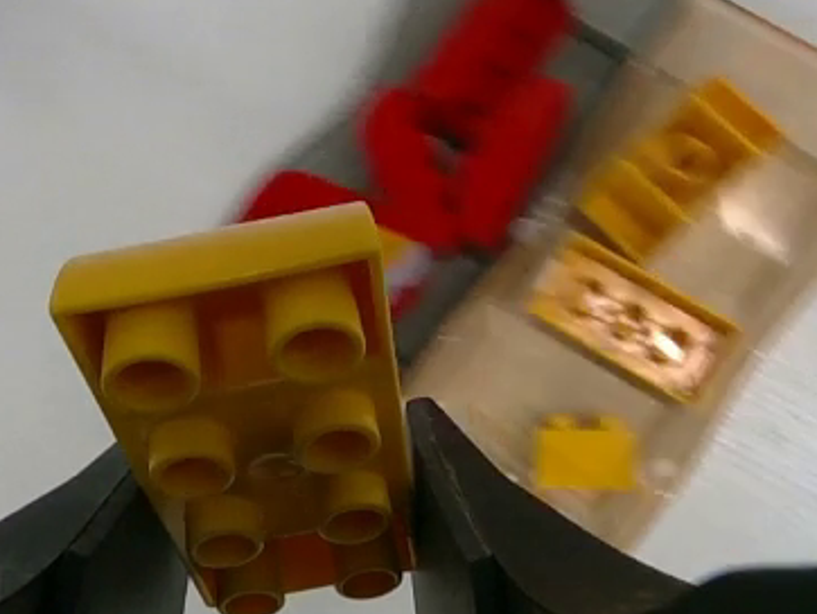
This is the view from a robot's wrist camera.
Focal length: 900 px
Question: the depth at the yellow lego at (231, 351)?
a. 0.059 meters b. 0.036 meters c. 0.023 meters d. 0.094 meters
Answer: d

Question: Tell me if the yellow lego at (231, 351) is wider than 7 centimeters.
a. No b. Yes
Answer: a

